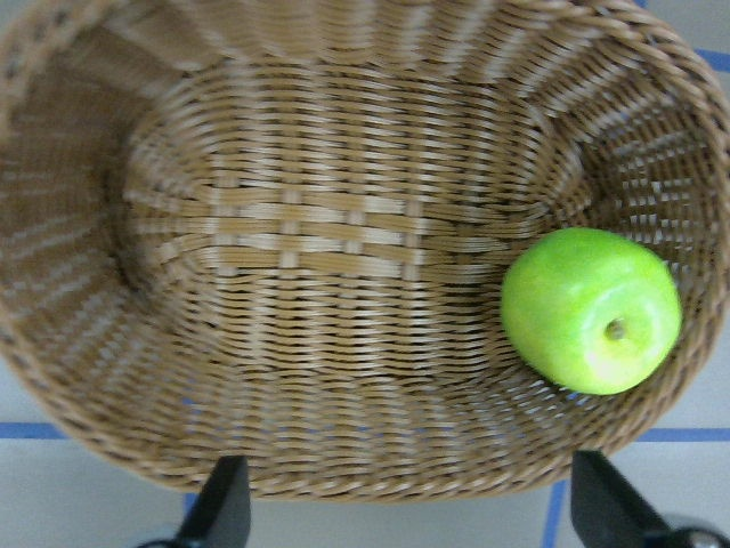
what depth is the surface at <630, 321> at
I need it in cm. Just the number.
25.4
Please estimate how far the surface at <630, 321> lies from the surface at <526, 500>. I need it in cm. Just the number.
17.2
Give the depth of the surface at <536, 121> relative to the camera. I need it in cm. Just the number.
29.3
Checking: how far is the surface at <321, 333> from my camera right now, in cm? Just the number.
30.1
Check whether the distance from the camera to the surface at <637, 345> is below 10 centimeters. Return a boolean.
false
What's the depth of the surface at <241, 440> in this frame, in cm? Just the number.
26.7
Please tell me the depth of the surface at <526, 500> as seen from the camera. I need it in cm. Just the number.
36.2
